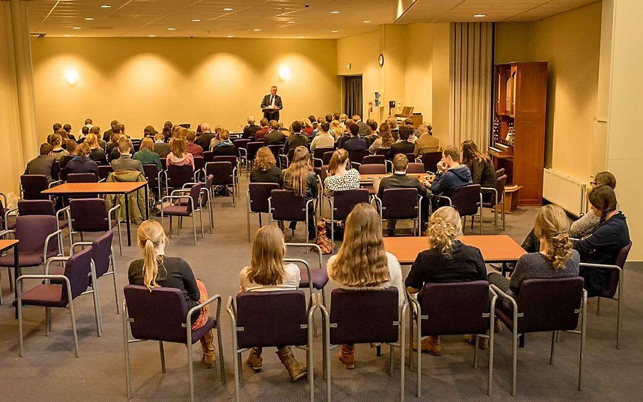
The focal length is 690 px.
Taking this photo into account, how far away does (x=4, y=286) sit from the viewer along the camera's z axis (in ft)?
23.7

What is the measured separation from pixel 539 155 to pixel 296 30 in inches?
367

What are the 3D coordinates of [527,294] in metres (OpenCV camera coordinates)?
(1.32, 0.60, 4.41)

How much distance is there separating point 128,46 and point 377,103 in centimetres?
796

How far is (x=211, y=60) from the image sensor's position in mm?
21828

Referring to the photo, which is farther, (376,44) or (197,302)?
(376,44)

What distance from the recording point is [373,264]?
14.5 feet

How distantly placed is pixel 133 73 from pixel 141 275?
58.4ft

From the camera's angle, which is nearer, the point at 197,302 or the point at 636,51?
the point at 197,302

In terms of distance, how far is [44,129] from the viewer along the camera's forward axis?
20656 millimetres

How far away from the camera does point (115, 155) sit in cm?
1177

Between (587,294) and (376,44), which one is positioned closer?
(587,294)

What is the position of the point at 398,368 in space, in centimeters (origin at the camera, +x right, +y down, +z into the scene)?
(56, 122, 501)

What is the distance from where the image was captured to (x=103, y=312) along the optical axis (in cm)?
636

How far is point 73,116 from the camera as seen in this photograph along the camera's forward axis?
68.2ft

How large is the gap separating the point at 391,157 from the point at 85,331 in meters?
6.98

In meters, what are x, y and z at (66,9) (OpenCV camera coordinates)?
(-4.65, -3.50, 12.56)

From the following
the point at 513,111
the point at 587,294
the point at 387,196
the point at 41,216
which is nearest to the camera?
the point at 587,294

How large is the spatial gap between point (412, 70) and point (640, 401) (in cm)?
1384

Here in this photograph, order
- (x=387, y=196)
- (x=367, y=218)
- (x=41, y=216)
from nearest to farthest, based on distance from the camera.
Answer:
(x=367, y=218), (x=41, y=216), (x=387, y=196)

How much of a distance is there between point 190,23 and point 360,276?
1299cm

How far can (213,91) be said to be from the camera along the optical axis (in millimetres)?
22031

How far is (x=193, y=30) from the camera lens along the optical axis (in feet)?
59.9
